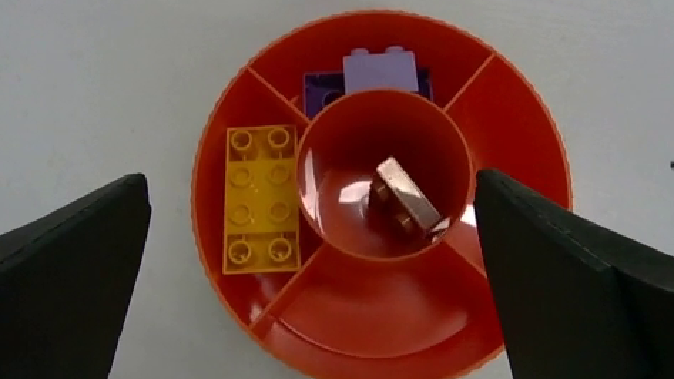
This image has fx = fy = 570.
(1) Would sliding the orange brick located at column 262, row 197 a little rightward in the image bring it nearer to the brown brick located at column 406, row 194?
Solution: yes
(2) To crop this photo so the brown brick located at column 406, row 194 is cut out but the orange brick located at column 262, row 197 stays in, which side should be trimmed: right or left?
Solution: right
